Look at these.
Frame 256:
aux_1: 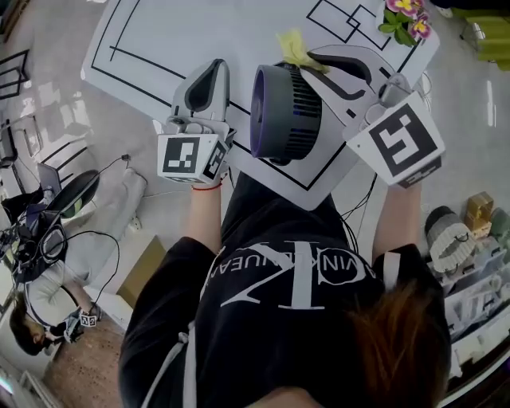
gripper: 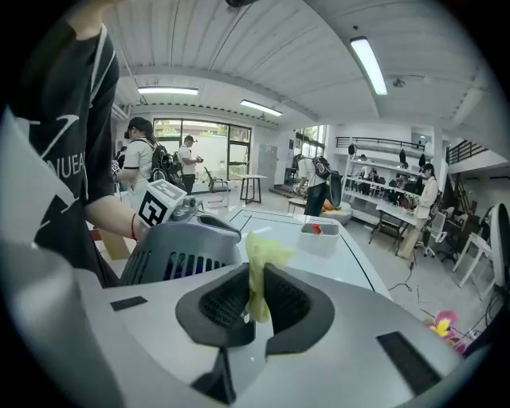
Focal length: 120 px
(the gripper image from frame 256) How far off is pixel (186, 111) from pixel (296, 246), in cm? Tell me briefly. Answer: 448.6 centimetres
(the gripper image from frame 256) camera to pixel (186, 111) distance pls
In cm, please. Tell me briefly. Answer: Around 282.3 centimetres.
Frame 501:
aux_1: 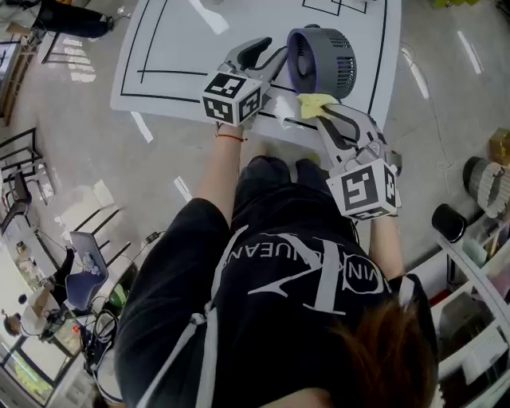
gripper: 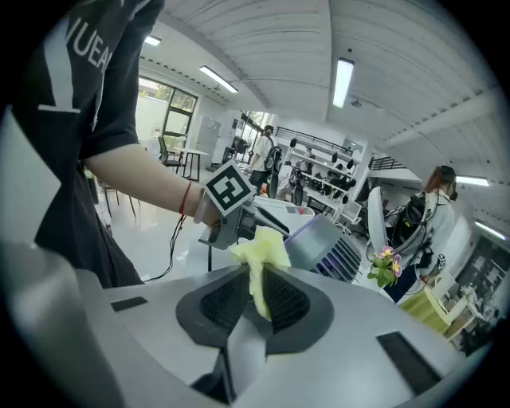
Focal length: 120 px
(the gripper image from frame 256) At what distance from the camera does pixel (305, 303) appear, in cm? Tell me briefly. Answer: Around 7.4 centimetres.
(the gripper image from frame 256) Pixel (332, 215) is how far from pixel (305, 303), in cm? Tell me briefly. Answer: Approximately 262.3 centimetres.
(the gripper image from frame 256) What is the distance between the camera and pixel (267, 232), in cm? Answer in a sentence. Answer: I'd estimate 48.5 centimetres.
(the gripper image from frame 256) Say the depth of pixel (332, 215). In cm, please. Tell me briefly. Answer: 222.3 centimetres, roughly.
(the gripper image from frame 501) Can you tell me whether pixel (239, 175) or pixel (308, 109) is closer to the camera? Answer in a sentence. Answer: That would be pixel (239, 175).
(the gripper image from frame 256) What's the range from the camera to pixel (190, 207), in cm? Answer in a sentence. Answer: I'd say 21.8 centimetres.
